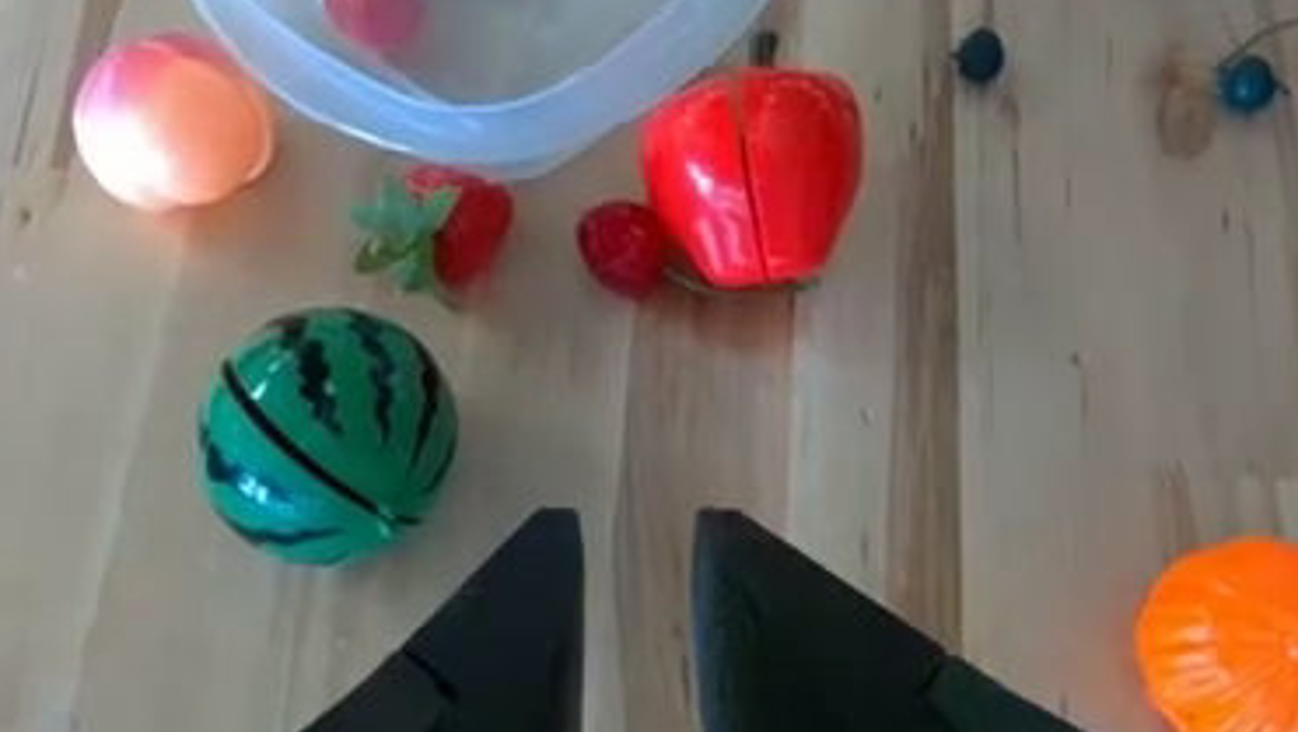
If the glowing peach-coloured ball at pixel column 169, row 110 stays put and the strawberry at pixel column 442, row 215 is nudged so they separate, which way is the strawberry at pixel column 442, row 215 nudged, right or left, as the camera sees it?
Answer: right
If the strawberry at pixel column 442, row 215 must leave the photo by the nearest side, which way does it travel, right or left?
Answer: left
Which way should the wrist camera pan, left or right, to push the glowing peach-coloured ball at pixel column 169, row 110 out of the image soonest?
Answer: right
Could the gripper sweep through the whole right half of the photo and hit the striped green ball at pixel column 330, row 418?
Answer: no
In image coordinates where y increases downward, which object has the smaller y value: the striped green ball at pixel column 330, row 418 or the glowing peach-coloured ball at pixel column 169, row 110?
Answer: the glowing peach-coloured ball
